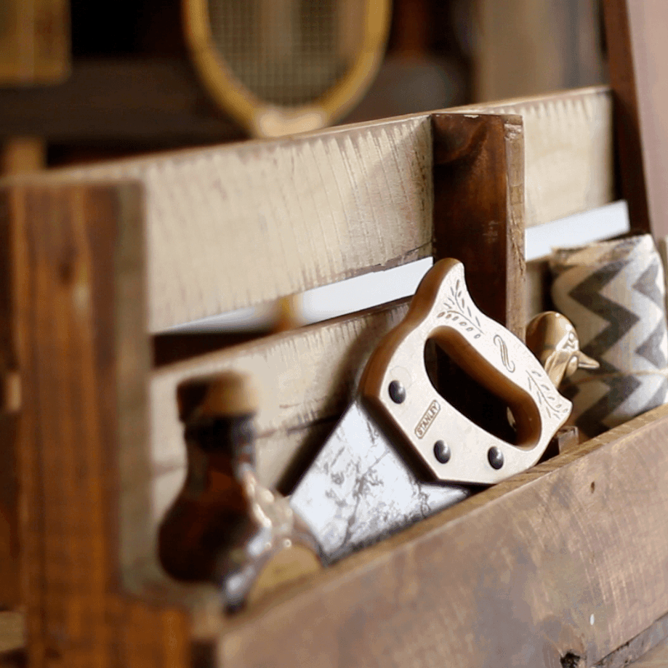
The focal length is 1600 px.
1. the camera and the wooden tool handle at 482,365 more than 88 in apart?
Nope
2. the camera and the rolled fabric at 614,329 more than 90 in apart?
Nope
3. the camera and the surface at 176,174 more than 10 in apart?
Yep
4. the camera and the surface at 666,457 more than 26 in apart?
Yep
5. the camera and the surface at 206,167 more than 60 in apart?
Nope
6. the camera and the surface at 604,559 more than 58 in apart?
Nope
